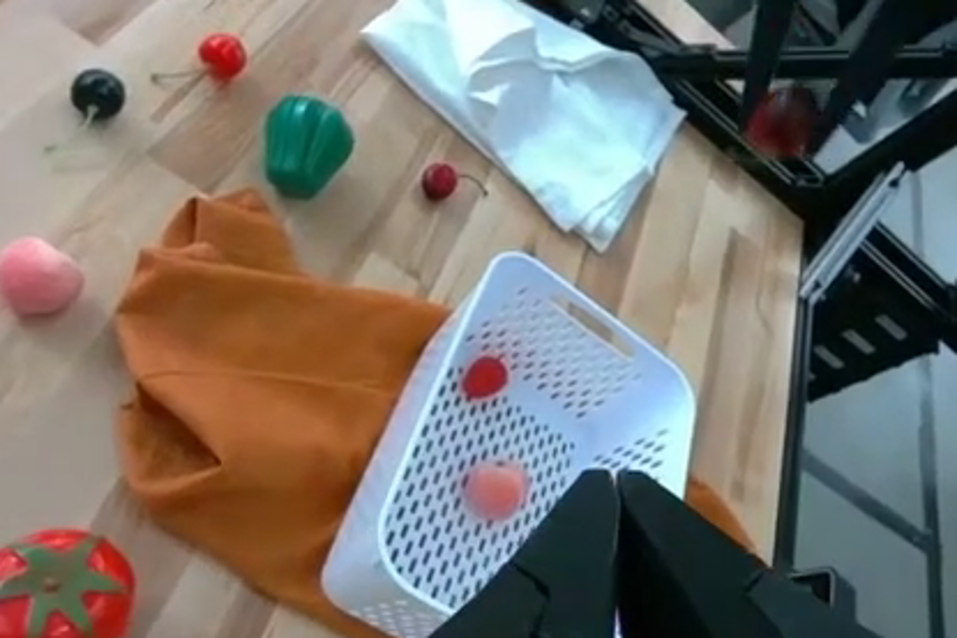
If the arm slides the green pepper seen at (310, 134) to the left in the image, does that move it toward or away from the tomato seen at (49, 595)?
toward
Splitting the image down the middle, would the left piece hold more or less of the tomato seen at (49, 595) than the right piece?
more
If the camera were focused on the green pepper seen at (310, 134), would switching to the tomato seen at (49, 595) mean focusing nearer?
yes
